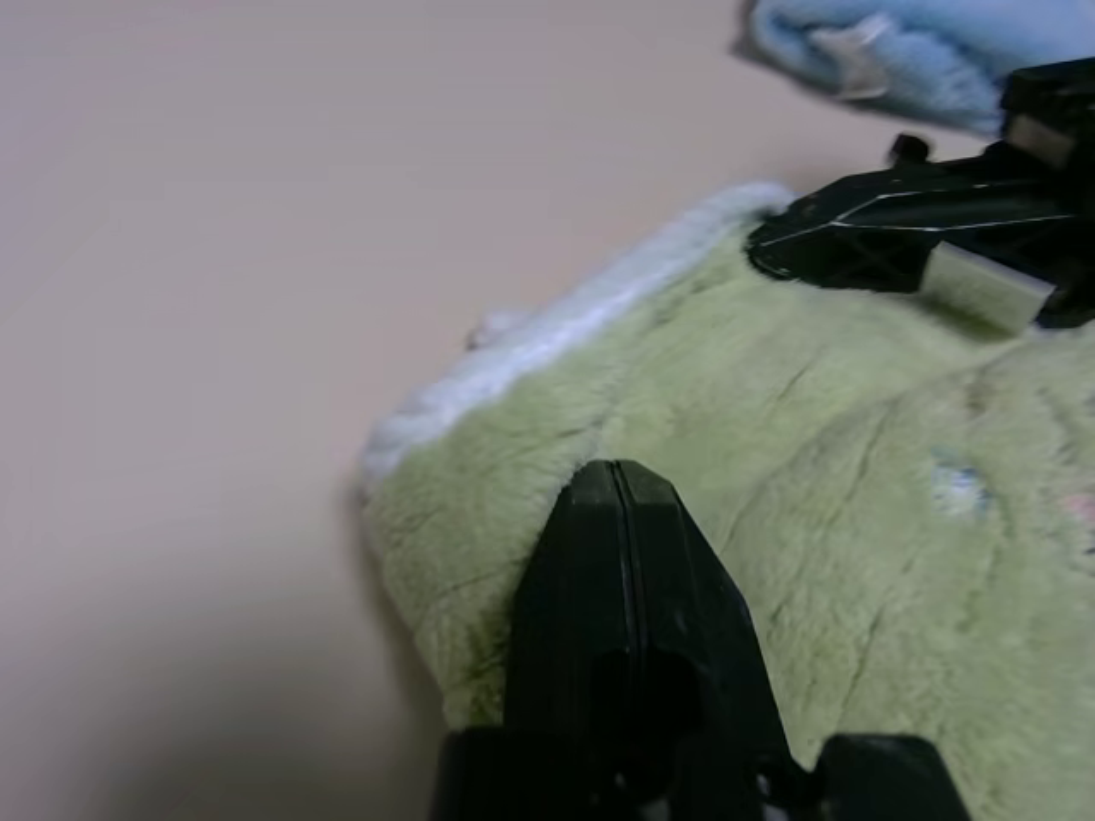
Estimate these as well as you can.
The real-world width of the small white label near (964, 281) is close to 13 millimetres.
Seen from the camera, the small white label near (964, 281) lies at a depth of 172 millimetres.
